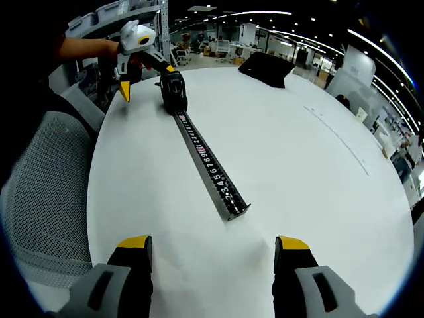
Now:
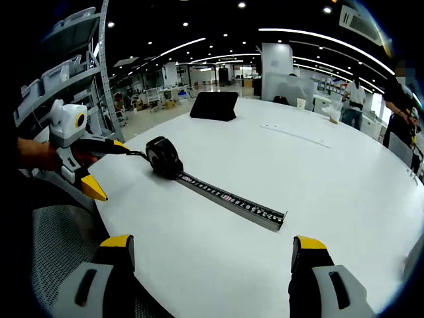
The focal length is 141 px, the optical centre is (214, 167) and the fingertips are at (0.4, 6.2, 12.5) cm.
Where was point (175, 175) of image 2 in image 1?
[174, 111]
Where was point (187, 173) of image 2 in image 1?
[187, 113]
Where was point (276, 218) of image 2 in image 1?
[234, 203]
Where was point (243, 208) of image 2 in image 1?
[207, 169]
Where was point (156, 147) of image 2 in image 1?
[165, 77]
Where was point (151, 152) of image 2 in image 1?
[161, 80]
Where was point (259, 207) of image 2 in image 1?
[225, 178]
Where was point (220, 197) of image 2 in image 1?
[195, 146]
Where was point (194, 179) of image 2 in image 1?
[188, 120]
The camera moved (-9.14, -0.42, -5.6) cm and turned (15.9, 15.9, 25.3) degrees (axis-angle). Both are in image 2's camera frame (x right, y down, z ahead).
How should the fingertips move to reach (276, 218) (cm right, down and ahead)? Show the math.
Same point in image 1: (234, 203)
Lens distortion: too large to triangulate
Depth by eye ≈ 19.5 cm
Right of the camera ≈ 9.8 cm
Down from the camera ≈ 7.9 cm
From the fingertips = (right, down, depth) - fingertips = (9.8, 7.9, 19.5) - (0.4, 6.2, 12.5) = (9.4, 1.7, 7.0) cm
If I closed now, would that point be between the fingertips? no
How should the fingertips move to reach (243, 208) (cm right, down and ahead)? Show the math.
Same point in image 1: (207, 169)
Lens distortion: small
Corrected for the turn = (207, 169) rotated by (-15.9, -15.9, -25.3) degrees = (177, 222)
Disparity in x = 177 - 243 = -66 px
Pixels from centre = 177 - 214 = -37 px
Depth = (focal length * move right - pixels from centre * move ahead) / disparity = (141 * (-9.14) - (-37) * (-5.6)) / (-66) = (-1288.74 - 207.2) / (-66) = -1495.94 / (-66) = 22.7 cm
Right of the camera ≈ 5.0 cm
Down from the camera ≈ 6.8 cm
From the fingertips = (right, down, depth) - fingertips = (5.0, 6.8, 22.7) - (0.4, 6.2, 12.5) = (4.6, 0.6, 10.2) cm
If I closed now, would that point be between the fingertips? no
